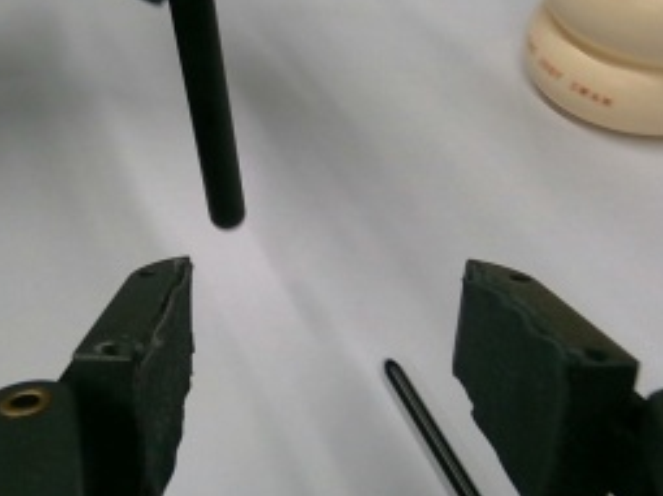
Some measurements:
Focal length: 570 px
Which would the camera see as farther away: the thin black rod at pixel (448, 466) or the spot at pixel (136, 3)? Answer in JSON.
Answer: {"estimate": "spot at pixel (136, 3)"}
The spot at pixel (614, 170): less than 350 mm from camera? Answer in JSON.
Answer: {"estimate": true}
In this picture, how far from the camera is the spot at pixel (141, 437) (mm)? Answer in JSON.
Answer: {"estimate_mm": 69}
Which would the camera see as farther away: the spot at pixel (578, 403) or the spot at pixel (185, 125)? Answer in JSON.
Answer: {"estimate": "spot at pixel (185, 125)"}
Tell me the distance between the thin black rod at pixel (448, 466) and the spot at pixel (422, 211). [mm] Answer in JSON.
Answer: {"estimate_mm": 103}
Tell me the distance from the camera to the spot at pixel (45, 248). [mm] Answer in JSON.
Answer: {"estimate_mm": 237}
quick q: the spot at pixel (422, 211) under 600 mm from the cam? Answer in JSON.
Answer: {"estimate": true}
